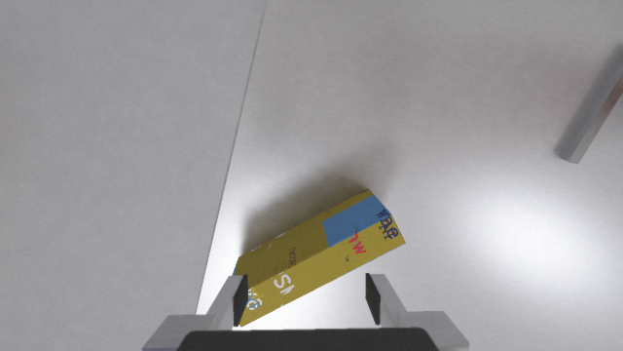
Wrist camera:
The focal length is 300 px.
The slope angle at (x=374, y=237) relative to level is 0 degrees.
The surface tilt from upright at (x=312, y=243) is 0 degrees.
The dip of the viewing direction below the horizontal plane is 76 degrees.
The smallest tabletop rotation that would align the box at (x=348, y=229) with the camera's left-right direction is 28 degrees.
